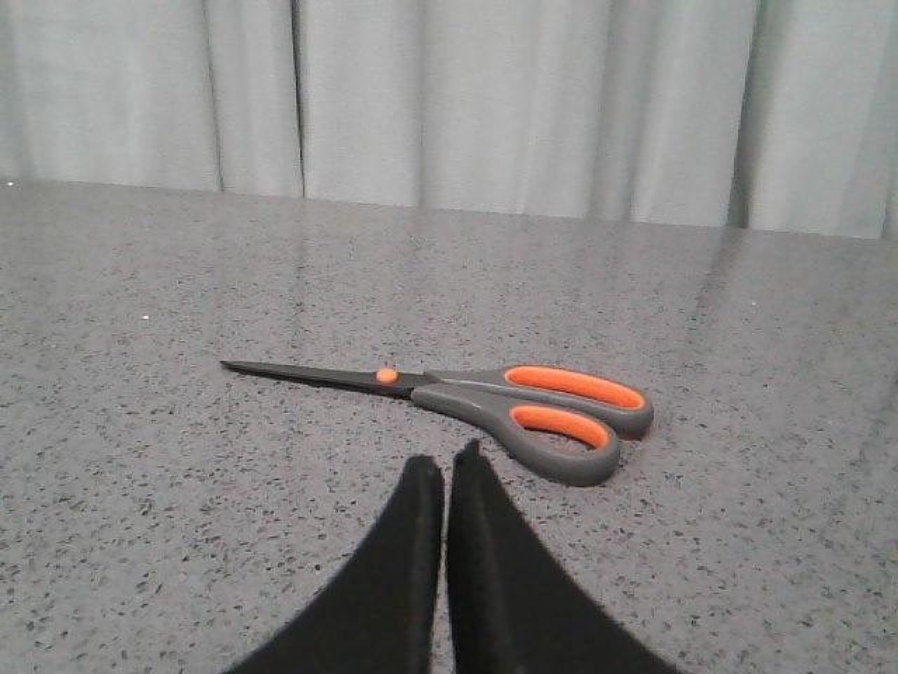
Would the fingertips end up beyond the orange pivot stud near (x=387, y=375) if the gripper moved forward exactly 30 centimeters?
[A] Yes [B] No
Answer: A
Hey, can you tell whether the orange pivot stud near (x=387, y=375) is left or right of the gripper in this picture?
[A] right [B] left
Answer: B
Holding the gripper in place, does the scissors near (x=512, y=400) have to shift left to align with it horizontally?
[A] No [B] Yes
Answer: B
